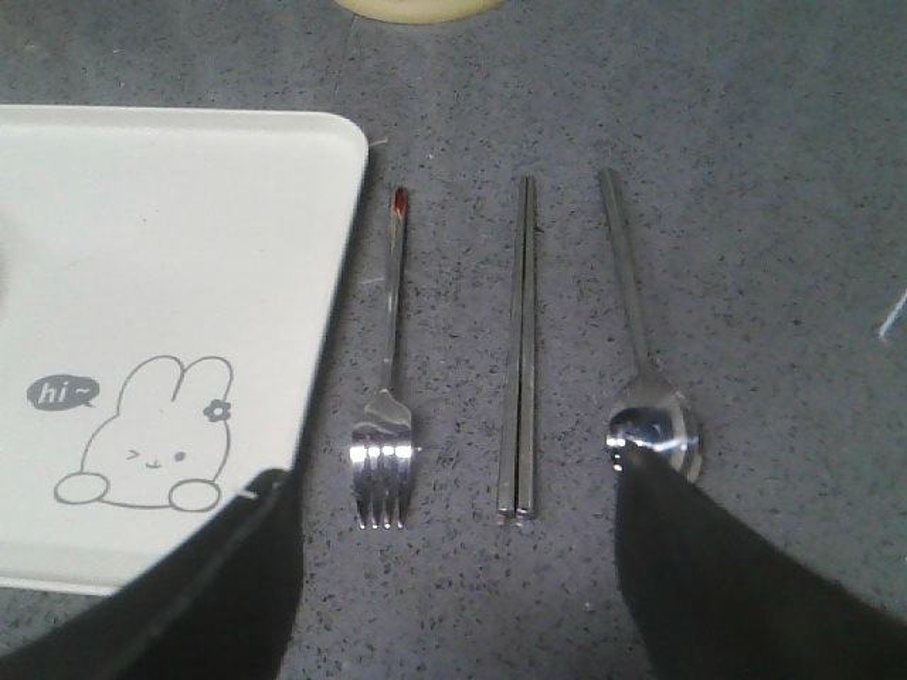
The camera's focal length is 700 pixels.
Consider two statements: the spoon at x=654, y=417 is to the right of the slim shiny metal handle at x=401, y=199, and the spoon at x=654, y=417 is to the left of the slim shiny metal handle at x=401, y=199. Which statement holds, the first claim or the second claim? the first claim
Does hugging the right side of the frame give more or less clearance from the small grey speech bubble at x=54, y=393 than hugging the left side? more
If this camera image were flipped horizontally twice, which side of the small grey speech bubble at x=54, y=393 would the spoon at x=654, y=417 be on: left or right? right
